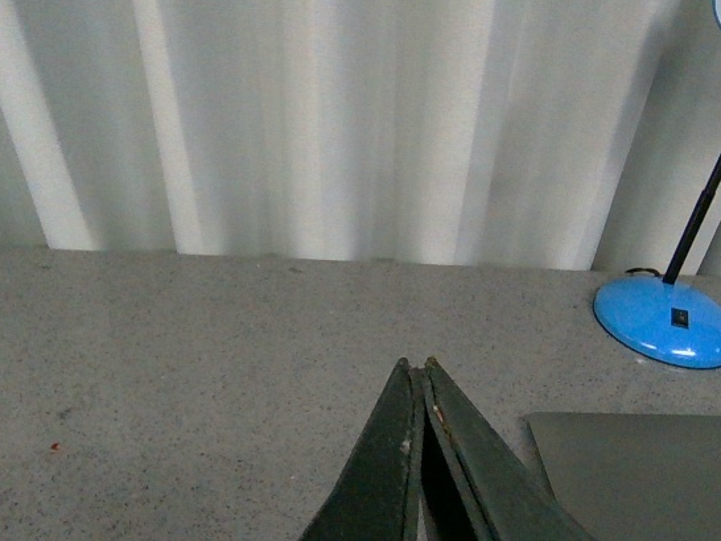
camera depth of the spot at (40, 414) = 40.6 cm
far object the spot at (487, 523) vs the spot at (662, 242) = the spot at (662, 242)
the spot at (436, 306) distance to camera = 55.8 cm
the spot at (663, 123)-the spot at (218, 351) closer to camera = the spot at (218, 351)
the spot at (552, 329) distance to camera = 53.6 cm
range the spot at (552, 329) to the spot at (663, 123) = 26.1 cm
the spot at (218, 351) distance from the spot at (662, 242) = 52.4 cm
